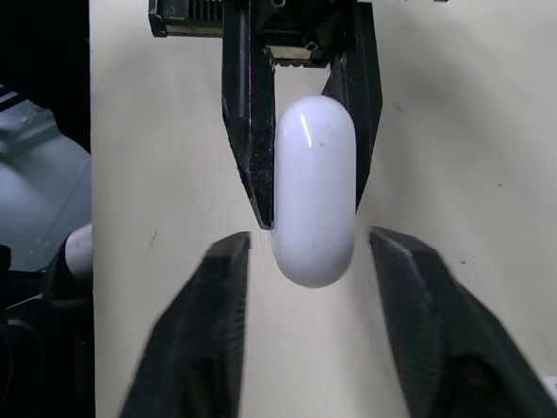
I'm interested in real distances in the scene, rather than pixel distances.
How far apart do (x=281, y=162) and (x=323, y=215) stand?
0.017 meters

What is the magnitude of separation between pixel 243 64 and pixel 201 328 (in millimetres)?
77

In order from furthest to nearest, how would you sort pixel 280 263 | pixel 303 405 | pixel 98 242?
pixel 98 242 > pixel 303 405 > pixel 280 263

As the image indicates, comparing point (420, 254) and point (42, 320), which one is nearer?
point (420, 254)

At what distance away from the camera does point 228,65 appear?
10.7 cm

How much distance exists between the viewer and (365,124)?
0.336 ft

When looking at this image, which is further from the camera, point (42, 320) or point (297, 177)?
point (42, 320)

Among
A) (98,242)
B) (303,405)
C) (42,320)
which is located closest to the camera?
(303,405)

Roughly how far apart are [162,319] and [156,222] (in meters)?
0.153

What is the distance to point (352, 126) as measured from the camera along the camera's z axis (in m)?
0.091

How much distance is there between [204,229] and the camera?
0.660ft

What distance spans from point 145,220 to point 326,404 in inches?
5.47

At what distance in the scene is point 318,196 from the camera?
3.27 inches

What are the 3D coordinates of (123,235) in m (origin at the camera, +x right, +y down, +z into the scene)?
(-0.092, 0.016, 0.215)

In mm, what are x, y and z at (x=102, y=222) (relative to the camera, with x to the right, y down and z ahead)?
(-108, 8, 223)

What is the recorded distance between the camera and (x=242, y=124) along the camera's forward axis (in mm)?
102

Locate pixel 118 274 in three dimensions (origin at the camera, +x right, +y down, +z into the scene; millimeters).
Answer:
(-91, 37, 207)

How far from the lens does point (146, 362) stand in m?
0.061

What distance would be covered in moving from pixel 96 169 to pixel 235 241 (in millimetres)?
200

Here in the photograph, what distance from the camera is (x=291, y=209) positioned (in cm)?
8.5

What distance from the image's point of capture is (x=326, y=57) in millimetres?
131

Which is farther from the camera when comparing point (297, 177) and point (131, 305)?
point (131, 305)
